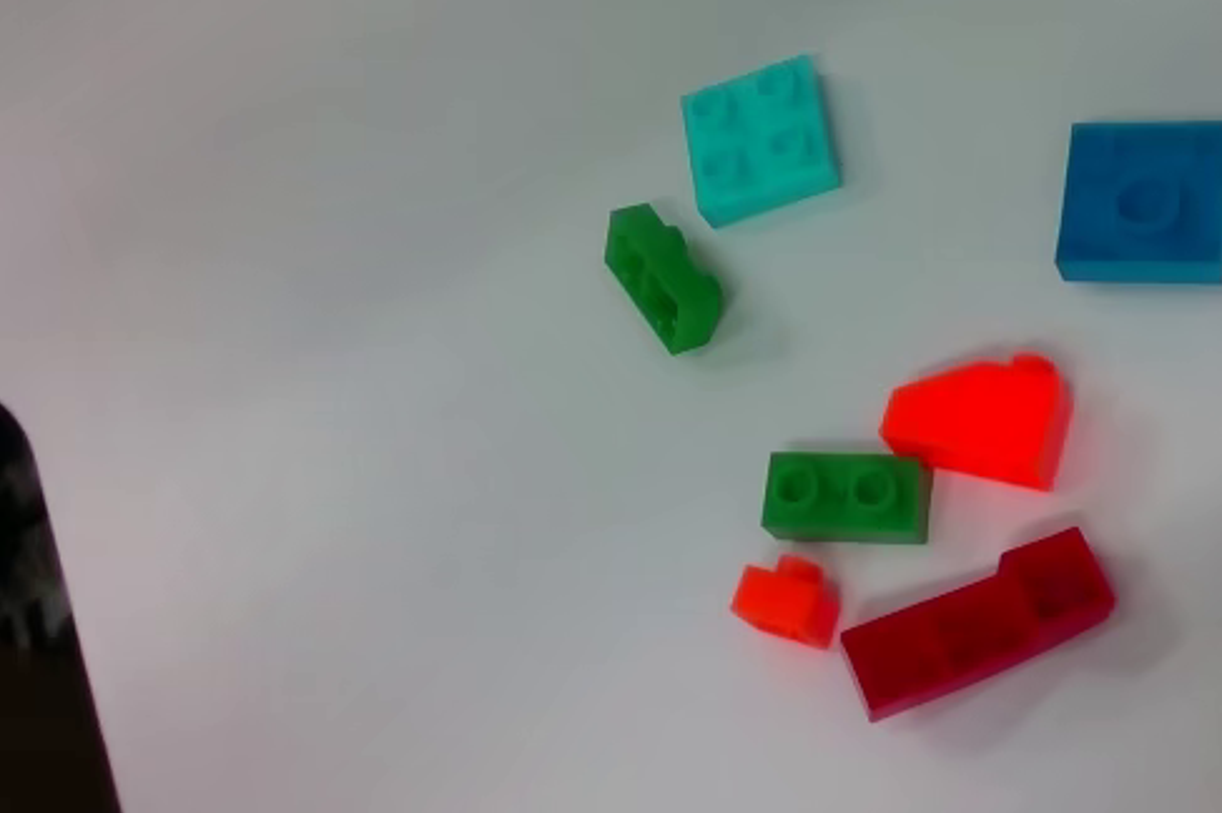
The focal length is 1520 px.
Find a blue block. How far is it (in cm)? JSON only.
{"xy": [1145, 214], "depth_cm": 29.8}
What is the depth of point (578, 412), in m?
0.34
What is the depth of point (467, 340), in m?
0.35
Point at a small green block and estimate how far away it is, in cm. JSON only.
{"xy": [824, 495], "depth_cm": 29.7}
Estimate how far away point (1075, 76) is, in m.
0.33
